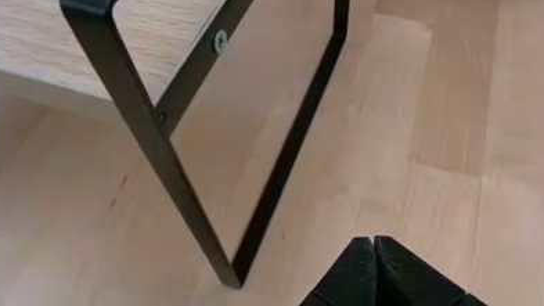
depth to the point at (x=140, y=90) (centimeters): 11
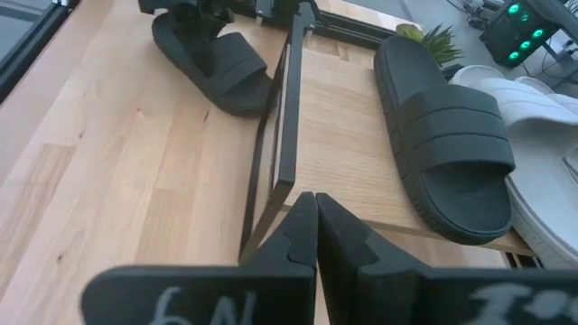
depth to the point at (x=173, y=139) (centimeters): 38
